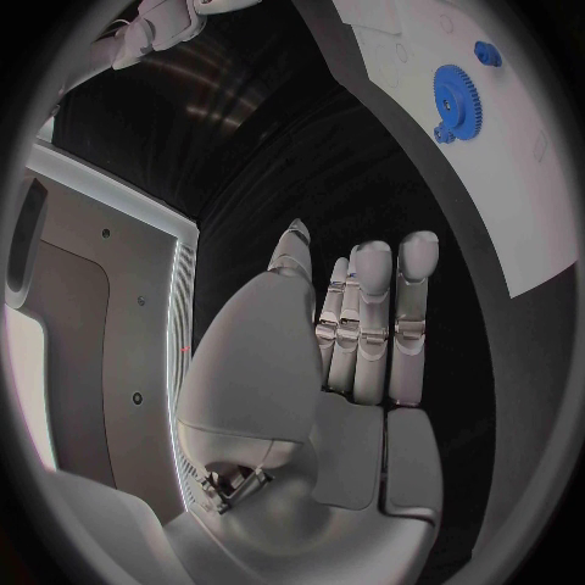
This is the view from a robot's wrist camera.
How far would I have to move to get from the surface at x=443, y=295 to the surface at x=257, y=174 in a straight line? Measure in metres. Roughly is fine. Best guess: 0.96 metres.
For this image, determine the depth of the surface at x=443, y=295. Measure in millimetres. It's roughly 324 millimetres from the lens.
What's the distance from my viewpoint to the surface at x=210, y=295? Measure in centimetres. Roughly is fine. Roughly 99 centimetres from the viewpoint.
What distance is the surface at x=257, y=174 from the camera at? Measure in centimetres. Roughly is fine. About 84 centimetres.
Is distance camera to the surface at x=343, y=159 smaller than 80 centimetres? Yes
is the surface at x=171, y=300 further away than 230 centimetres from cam No
